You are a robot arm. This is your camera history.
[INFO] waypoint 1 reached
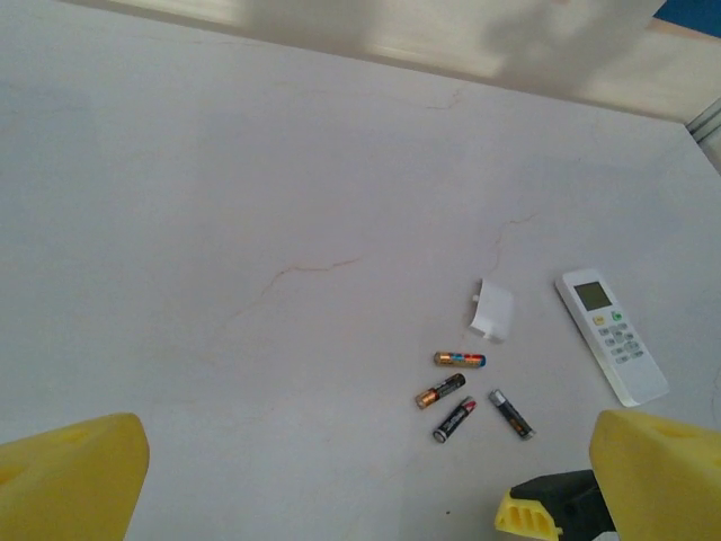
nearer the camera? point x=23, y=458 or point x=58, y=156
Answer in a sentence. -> In this photo, of point x=23, y=458 and point x=58, y=156, the one closer to the camera is point x=23, y=458.
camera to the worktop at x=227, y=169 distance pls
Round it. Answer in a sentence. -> The distance from the camera to the worktop at x=227, y=169 comes out to 38 cm.
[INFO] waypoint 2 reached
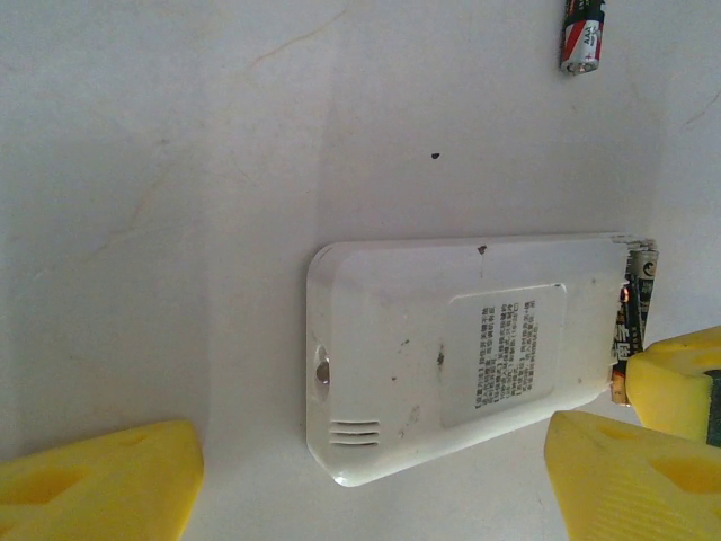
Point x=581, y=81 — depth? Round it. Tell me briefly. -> Measured from the camera, point x=581, y=81 is 14 cm away.
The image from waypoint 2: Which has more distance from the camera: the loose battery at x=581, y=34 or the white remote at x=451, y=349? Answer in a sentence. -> Of the white remote at x=451, y=349 and the loose battery at x=581, y=34, the one farther from the camera is the loose battery.
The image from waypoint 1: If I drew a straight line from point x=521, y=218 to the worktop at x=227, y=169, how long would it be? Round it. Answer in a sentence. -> Point x=521, y=218 and the worktop at x=227, y=169 sit about 30 cm from each other.
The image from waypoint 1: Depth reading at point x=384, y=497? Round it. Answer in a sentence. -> Seen from the camera, point x=384, y=497 lies at a depth of 29 cm.
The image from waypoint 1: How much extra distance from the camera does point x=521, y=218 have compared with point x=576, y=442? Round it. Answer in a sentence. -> Seen from the camera, point x=521, y=218 lies further off than point x=576, y=442 by about 12 cm.
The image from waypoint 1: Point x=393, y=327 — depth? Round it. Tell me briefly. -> Point x=393, y=327 appears at a camera distance of 35 cm.
